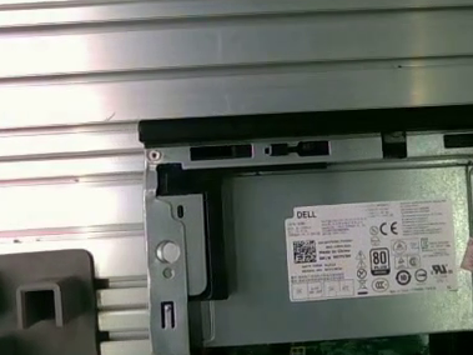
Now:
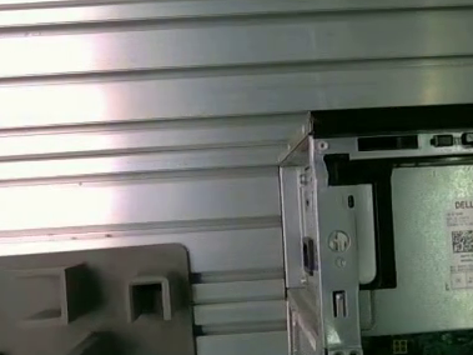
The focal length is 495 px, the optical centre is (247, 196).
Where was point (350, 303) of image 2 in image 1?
[178, 314]
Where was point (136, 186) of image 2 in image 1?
[43, 192]
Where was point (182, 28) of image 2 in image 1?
[89, 33]
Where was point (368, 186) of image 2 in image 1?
[199, 196]
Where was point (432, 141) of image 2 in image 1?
[267, 150]
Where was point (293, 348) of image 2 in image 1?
hidden
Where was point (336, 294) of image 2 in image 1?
[164, 305]
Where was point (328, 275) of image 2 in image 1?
[157, 286]
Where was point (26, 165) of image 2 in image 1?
out of view
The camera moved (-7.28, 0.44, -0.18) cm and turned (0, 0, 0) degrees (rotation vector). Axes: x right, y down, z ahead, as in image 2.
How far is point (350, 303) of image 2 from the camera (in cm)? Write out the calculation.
Match in image 1: (178, 314)
Lens distortion: small
Corrected for the turn = (178, 314) rotated by (0, 0, 0) degrees = (178, 314)
Disparity in x = 178 − 350 = -172 px
Pixels from centre = 178 − 247 = -69 px
Depth = (focal length × move right − pixels from centre × move ahead) / disparity = (495 × (-7.28) − (-69) × (-0.18)) / (-172) = (-3603.6 − 12.42) / (-172) = -3616.02 / (-172) = 21.0 cm
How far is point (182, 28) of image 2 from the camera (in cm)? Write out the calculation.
Match in image 1: (89, 33)
Lens distortion: small
Corrected for the turn = (89, 33) rotated by (0, 0, 0) degrees = (89, 33)
Disparity in x = 89 − 182 = -93 px
Pixels from centre = 89 − 247 = -158 px
Depth = (focal length × move right − pixels from centre × move ahead) / disparity = (495 × (-7.28) − (-158) × (-0.18)) / (-93) = (-3603.6 − 28.44) / (-93) = -3632.04 / (-93) = 39.1 cm
